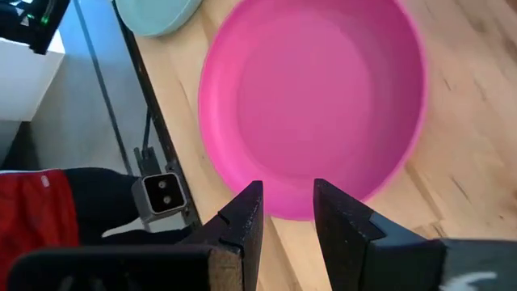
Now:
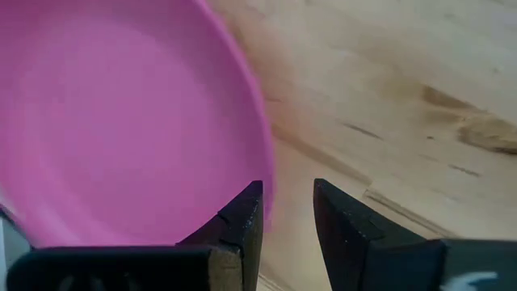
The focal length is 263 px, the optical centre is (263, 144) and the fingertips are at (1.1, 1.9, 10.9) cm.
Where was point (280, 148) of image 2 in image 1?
[402, 174]
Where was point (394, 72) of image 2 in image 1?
[506, 168]
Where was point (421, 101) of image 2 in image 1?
[510, 195]
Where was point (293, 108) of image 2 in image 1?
[426, 153]
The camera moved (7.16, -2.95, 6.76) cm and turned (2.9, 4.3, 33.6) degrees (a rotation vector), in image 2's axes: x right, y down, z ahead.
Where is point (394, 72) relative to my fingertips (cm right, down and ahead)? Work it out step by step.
Match in image 1: (506, 168)
Lens distortion: small
With the camera's turn undone = (506, 168) rotated by (-2.9, -4.3, -33.6) degrees = (450, 55)
Disparity in x = 450 − 394 = 56 px
Pixels from centre = 450 − 263 = 187 px
Depth = (focal length × move right − pixels from centre × move ahead) ÷ disparity = (263 × 7.16 − 187 × 6.76) ÷ 56 = (1883.08 − 1264.12) ÷ 56 = 618.96 ÷ 56 = 11.1 cm
Right of the camera = (x − centre x) × depth ÷ focal length = (394 − 263) × 11.1 ÷ 263 = 5.5 cm
Down from the camera = (y − centre y) × depth ÷ focal length = (72 − 144) × 11.1 ÷ 263 = -3.0 cm
From the fingertips = (right, down, depth) − fingertips = (5.5, -3.0, 11.1) − (1.1, 1.9, 10.9) = (4.4, -4.9, 0.2) cm
Is that point where the fingertips would close? no
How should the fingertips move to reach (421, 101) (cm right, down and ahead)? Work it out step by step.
Match in image 1: (510, 195)
Lens distortion: small
With the camera's turn undone = (510, 195) rotated by (-2.9, -4.3, -33.6) degrees = (467, 74)
Disparity in x = 467 − 421 = 46 px
Pixels from centre = 467 − 263 = 204 px
Depth = (focal length × move right − pixels from centre × move ahead) ÷ disparity = (263 × 7.16 − 204 × 6.76) ÷ 46 = (1883.08 − 1379.04) ÷ 46 = 504.04 ÷ 46 = 11.0 cm
Right of the camera = (x − centre x) × depth ÷ focal length = (421 − 263) × 11.0 ÷ 263 = 6.6 cm
Down from the camera = (y − centre y) × depth ÷ focal length = (101 − 144) × 11.0 ÷ 263 = -1.8 cm
From the fingertips = (right, down, depth) − fingertips = (6.6, -1.8, 11.0) − (1.1, 1.9, 10.9) = (5.5, -3.7, 0.1) cm
Is that point where the fingertips would close? no
